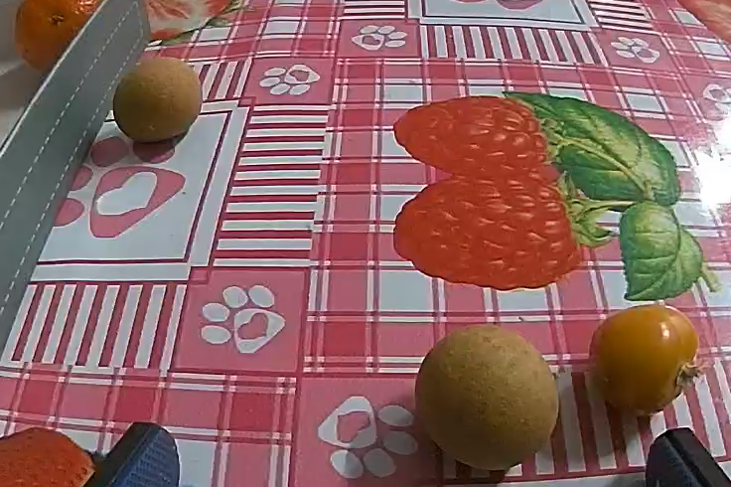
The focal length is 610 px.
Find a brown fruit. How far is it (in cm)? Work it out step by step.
Location: (485, 396)
Endpoints: (440, 341), (532, 456)
Apparent size = sqrt((532 - 440)^2 + (456 - 341)^2) = 147 px
Actual size: about 2.7 cm
Depth = focal length * actual size / apparent size = 610 * 2.7 / 147 = 11.2 cm
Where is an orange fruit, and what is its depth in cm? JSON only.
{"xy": [645, 344], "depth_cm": 11.3}
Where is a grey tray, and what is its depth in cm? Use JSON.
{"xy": [10, 218], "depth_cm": 13.0}
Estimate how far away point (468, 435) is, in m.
0.105
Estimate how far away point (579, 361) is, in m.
0.134
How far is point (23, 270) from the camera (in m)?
0.139
